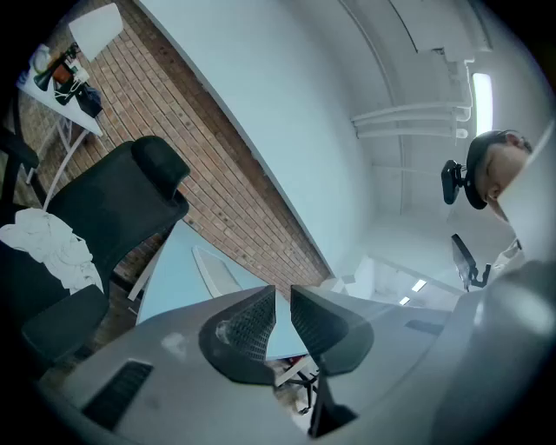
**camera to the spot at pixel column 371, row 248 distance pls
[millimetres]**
approx. 1974 millimetres

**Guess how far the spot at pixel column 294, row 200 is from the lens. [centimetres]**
approx. 108.0 centimetres

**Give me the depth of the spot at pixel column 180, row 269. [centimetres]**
approx. 36.3 centimetres

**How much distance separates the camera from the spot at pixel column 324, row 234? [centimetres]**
approx. 144.7 centimetres

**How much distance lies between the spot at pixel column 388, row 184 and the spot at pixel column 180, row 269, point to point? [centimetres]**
approx. 269.0 centimetres

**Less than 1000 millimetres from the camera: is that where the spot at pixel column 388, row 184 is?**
no

